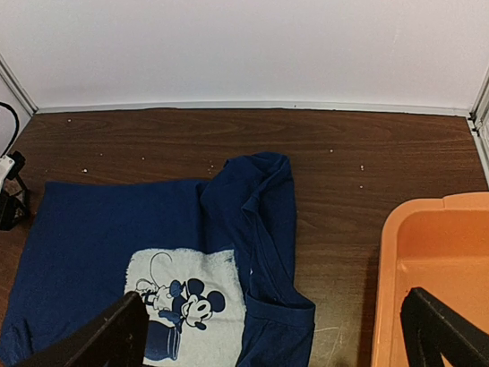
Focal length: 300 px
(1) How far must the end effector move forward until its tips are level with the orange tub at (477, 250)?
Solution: 18.0cm
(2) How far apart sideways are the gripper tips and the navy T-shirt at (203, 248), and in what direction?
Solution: left 9.4cm
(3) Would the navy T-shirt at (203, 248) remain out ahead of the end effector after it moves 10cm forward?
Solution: yes
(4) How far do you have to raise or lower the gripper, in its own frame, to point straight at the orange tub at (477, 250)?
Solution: down 16.3cm
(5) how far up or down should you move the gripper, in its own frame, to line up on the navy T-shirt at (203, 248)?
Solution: down 19.6cm
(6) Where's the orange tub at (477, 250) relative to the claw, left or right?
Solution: right
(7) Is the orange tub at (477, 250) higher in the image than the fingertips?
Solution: yes
